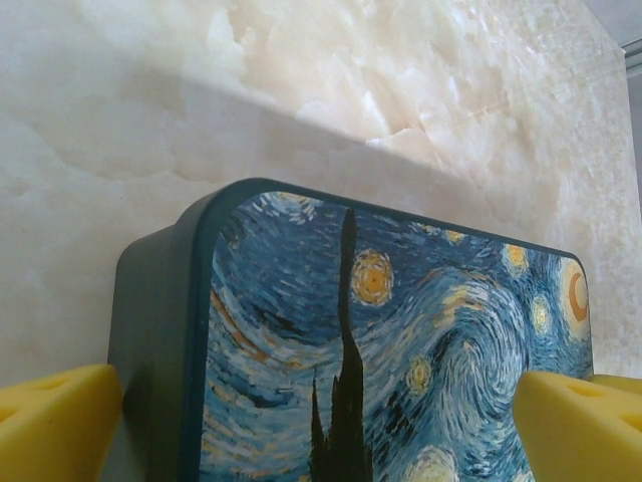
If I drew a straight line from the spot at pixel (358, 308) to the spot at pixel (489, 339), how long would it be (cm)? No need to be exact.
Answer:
5 cm
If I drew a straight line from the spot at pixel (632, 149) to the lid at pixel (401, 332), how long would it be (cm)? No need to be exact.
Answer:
62 cm
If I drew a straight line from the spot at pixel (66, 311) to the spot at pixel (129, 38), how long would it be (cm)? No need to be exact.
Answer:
9 cm
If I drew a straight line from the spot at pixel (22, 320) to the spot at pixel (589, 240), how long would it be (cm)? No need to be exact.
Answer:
46 cm
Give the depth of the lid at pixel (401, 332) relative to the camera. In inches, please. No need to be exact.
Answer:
4 in
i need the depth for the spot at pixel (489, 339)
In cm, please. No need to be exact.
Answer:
12 cm
